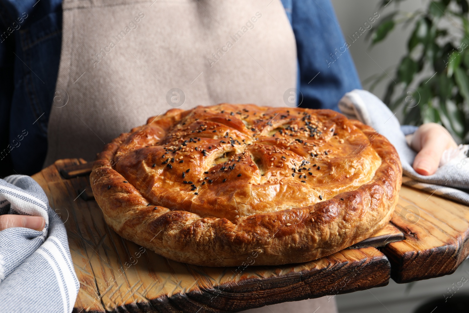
<question>Okay, and how long is the baked pastry (inches)?</question>
<answer>~10.5 inches</answer>
<question>What distance is the green plant leaf @ 451,118 from the camera at (inches)?</question>
<answer>~33.8 inches</answer>
<question>Camera-to-baked pastry range (inches)?</question>
<answer>~17.8 inches</answer>
<question>Can you estimate how wide the green plant leaf @ 451,118 actually is (inches)?</question>
<answer>~1.2 inches</answer>
<question>Using depth, how far is the green plant leaf @ 451,118 from the baked pastry @ 247,183 (inches)?</question>
<answer>~21.0 inches</answer>
